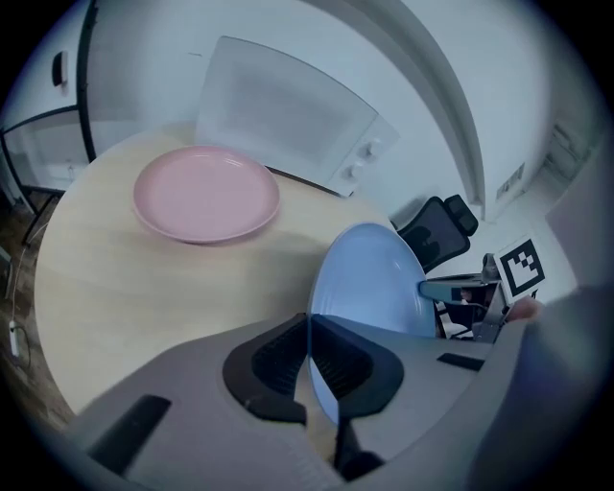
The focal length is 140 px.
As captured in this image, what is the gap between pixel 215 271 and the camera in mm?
168

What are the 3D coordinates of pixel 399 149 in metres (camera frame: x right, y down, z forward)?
(0.558, -0.571, 0.692)

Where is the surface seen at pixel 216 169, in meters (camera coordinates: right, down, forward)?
(-0.185, -0.153, 0.249)

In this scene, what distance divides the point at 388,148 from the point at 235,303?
465 mm

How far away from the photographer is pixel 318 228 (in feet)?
1.03

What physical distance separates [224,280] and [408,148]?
109.4 centimetres

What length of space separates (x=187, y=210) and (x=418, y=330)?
393 millimetres

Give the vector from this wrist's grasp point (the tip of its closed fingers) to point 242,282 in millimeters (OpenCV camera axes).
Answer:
(-93, -2, 69)

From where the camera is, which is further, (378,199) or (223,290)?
(378,199)

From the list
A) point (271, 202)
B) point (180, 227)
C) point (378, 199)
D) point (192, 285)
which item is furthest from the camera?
point (378, 199)

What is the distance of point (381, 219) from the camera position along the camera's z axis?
556mm

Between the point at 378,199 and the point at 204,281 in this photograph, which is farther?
the point at 378,199

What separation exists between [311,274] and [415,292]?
17.4 cm

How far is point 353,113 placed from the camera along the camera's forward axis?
240mm

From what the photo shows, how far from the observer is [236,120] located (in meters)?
0.22

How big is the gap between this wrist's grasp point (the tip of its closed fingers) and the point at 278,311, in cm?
9.2

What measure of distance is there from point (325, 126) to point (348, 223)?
0.25 metres

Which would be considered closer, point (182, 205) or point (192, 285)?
point (192, 285)

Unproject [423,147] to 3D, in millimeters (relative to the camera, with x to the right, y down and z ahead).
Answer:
(744, -618, 671)

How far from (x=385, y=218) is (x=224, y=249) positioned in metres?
0.62

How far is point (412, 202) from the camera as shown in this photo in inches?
43.38

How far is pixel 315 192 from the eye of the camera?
39.9cm

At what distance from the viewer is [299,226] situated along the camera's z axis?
11.40 inches

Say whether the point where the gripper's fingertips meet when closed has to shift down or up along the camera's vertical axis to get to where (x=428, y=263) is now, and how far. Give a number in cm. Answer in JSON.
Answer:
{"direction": "down", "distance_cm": 11.5}

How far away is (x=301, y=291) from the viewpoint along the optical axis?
0.702ft

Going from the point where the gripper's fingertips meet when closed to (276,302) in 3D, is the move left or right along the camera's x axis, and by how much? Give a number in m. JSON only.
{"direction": "left", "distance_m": 0.049}

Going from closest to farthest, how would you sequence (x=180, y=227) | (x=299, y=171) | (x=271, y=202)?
(x=180, y=227)
(x=271, y=202)
(x=299, y=171)
